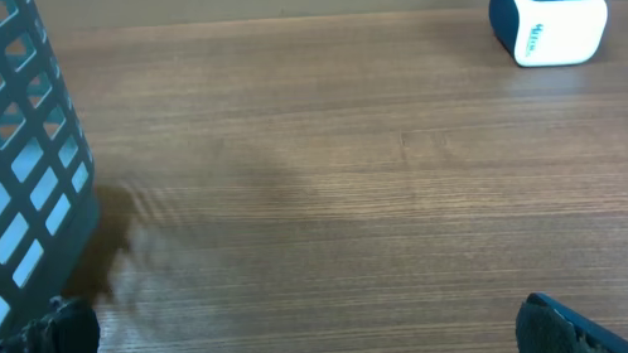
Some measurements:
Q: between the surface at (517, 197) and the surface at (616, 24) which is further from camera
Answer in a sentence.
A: The surface at (616, 24) is the farther one.
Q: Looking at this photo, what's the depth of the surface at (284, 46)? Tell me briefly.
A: Approximately 0.519 metres.
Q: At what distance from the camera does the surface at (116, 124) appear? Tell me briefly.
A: Around 0.416 metres.
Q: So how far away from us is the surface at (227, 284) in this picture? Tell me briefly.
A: Approximately 0.271 metres.
